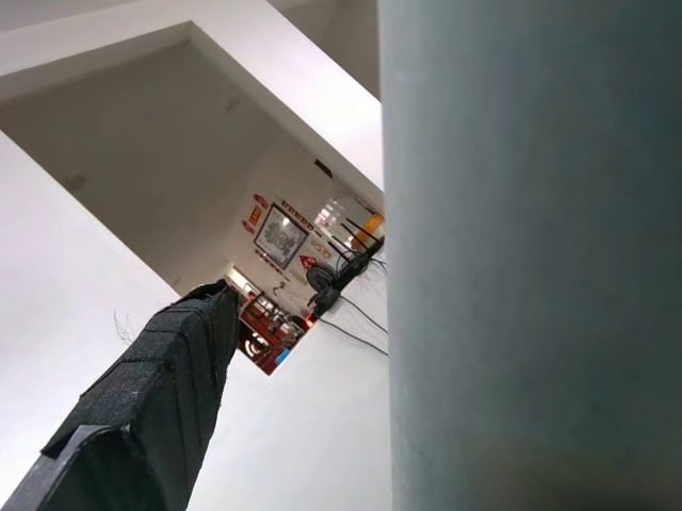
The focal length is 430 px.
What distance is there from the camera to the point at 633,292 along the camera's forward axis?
0.088m

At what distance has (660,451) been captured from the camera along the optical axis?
0.072 m

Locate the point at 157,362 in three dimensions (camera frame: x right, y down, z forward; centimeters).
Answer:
(-3.0, 1.8, 7.1)

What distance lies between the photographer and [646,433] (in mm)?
73

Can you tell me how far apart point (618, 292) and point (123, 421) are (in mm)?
95

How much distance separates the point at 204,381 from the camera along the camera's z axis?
0.082 metres

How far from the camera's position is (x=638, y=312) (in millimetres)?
86

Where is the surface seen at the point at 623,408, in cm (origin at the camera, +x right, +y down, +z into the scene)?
(7.2, 4.0, 11.0)

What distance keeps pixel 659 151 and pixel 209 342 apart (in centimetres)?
12.5

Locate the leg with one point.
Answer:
(532, 257)

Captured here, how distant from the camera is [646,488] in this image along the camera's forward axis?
9.5 centimetres

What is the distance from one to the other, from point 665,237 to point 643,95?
0.129 feet

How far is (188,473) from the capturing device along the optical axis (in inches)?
2.96

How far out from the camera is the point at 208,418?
8.4 centimetres
